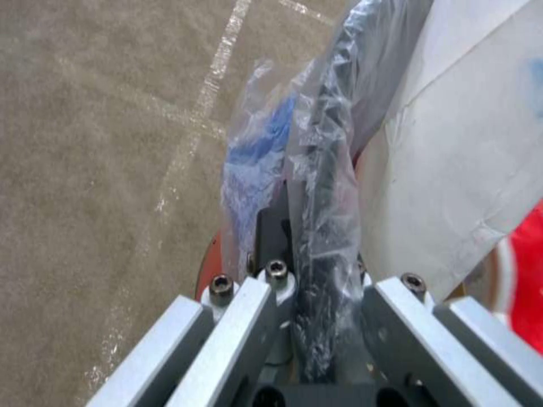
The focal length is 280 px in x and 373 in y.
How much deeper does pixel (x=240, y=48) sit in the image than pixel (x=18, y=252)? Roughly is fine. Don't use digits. Thirty-nine centimetres
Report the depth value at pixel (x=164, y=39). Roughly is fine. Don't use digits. Seventy-six centimetres
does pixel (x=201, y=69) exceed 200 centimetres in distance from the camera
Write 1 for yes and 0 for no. 0
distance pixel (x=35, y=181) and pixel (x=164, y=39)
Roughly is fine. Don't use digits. Forty-three centimetres
